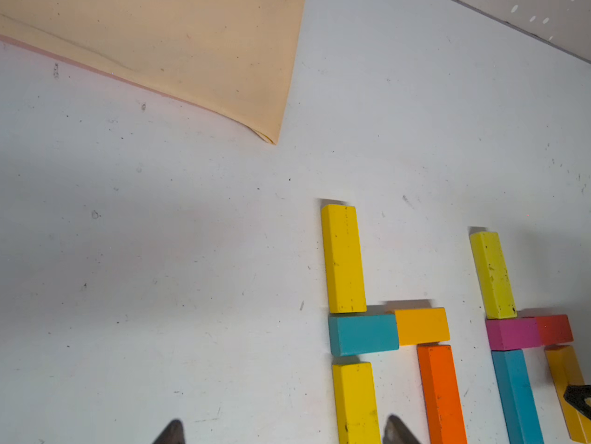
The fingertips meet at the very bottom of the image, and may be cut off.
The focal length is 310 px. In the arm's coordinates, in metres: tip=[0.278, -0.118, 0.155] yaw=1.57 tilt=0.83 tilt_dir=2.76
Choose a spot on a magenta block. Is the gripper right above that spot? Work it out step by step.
Magenta block: at (511, 333)
Spot straight below the gripper: (204, 387)
Offset right in the picture ≈ 0.307 m
Offset up in the picture ≈ 0.039 m
Picture right, in the arm's axes = (cos(yaw), sin(yaw)) = (cos(1.57), sin(1.57)) = (0.001, 1.000)
Picture up, in the arm's axes = (-sin(yaw), cos(yaw)) = (-1.000, 0.001)
Move = offset right × picture right + offset up × picture up = 0.307 × (0.001, 1.000) + 0.039 × (-1.000, 0.001) = (-0.039, 0.307) m
Goal = tip + move = (0.278, -0.118) + (-0.039, 0.307) = (0.239, 0.189) m
Length of the move = √((-0.039)² + 0.307²) = 0.309 m
Lined up (within 0.02 m)? 0.309 ≥ 0.02, so no
